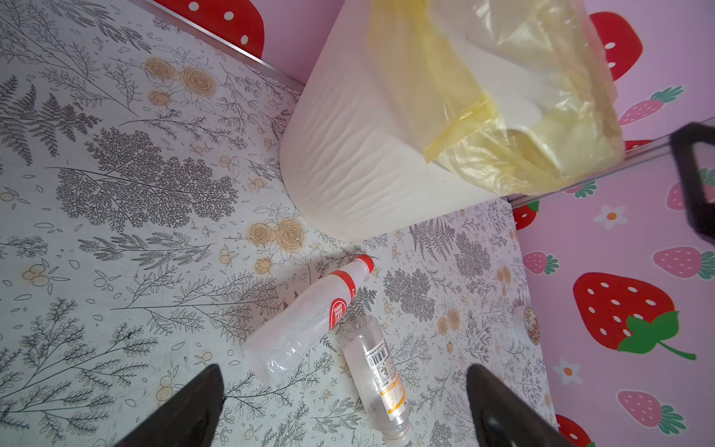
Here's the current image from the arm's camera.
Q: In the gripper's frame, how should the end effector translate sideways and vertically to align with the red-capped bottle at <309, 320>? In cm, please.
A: Go 3.8cm to the left and 11.0cm down.
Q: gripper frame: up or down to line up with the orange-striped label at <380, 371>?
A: You'd move down.
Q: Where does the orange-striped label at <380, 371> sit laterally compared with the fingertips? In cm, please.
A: About 4.4cm to the right.
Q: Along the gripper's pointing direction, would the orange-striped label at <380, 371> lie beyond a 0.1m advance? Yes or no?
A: yes
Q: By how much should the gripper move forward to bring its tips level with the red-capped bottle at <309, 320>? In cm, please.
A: Approximately 14.2cm.
